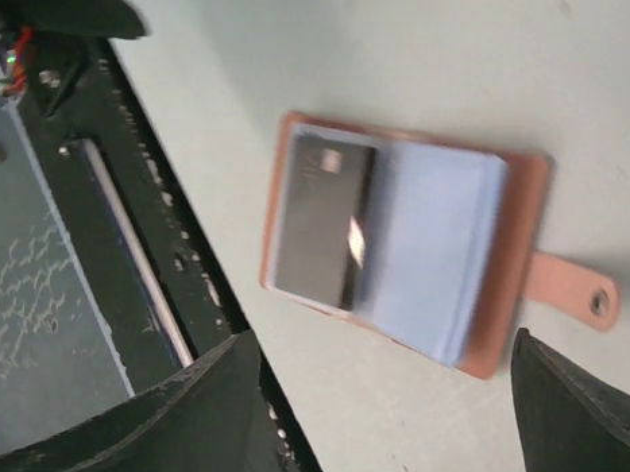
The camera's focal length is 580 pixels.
### For the card holder at (453, 193) and the dark grey credit card, whose distance to the camera is larger? Answer in a sentence.
Depth comparison of the card holder at (453, 193) and the dark grey credit card: the farther is the dark grey credit card.

### From end to end, how long is the dark grey credit card? Answer in a sentence.
The estimated length of the dark grey credit card is 8.4cm.

